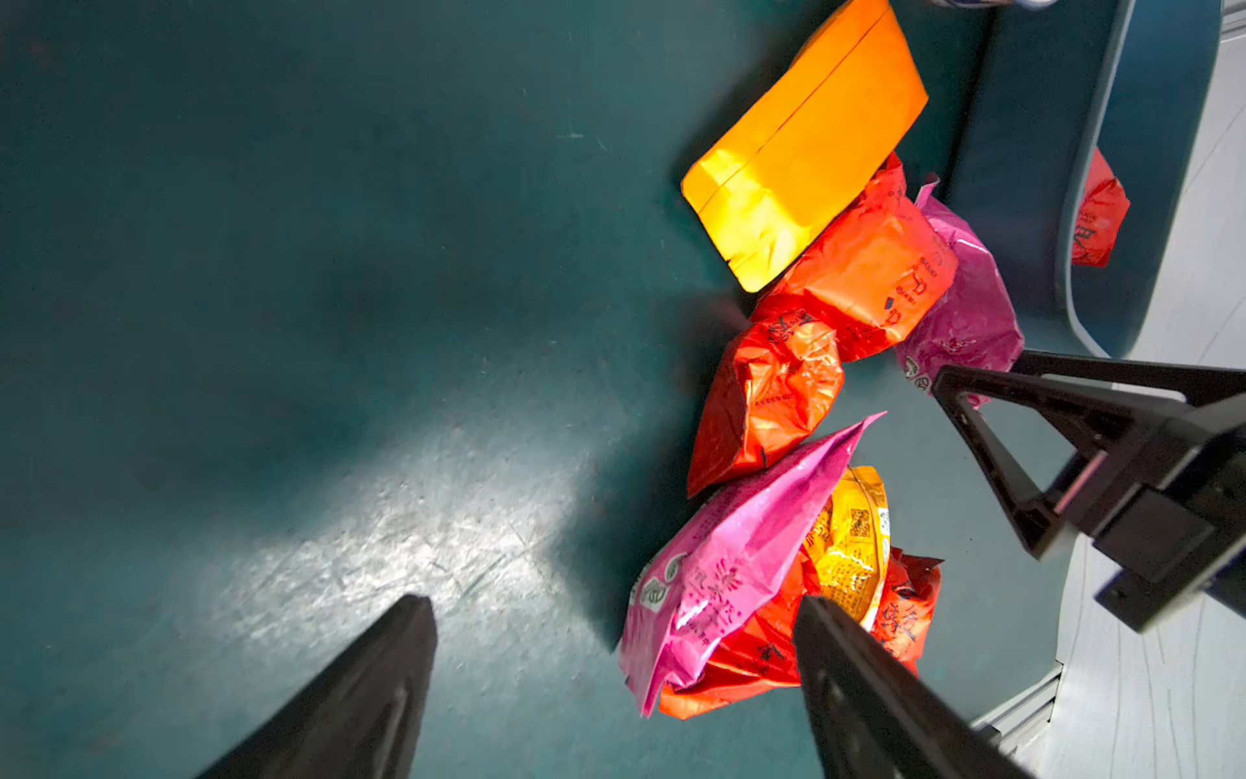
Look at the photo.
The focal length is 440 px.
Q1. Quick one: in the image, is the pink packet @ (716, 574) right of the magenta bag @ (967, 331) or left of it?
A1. left

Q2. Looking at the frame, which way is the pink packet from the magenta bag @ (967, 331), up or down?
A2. down

